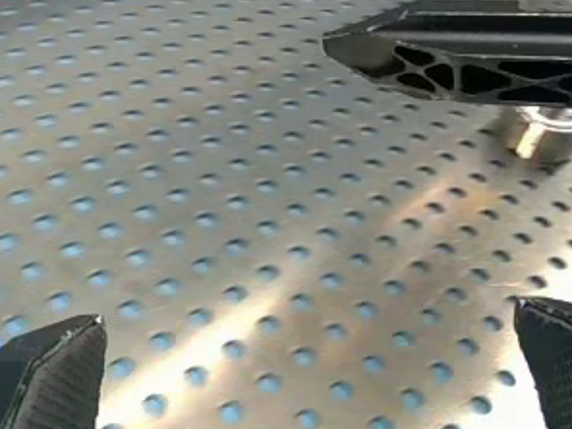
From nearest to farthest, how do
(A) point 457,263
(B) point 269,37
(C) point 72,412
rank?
(C) point 72,412 < (A) point 457,263 < (B) point 269,37

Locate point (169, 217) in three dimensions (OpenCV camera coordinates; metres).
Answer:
(-0.046, 0.001, 0.297)

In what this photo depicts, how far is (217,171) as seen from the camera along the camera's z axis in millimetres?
323

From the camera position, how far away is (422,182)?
1.117 ft

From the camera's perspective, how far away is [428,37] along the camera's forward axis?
22.5 cm

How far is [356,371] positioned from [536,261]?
10.2 centimetres

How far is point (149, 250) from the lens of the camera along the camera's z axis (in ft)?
0.927

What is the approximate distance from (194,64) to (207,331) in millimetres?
167

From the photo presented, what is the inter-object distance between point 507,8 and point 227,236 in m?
0.131

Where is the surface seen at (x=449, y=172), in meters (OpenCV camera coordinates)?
(0.073, -0.018, 0.348)

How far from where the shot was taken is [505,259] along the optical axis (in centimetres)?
31.7

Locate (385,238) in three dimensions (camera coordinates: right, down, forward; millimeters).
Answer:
(40, 10, 312)

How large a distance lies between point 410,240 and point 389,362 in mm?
65

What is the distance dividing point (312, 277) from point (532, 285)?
3.56 inches

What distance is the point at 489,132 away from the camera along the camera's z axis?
1.223 ft

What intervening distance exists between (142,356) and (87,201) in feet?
0.258

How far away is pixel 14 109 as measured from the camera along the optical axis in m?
0.325

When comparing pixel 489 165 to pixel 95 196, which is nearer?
pixel 95 196

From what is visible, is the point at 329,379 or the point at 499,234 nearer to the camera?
the point at 329,379

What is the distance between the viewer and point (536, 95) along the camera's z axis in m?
0.226

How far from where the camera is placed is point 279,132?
348mm

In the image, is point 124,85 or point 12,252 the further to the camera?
point 124,85

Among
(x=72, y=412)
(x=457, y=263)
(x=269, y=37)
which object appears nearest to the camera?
(x=72, y=412)
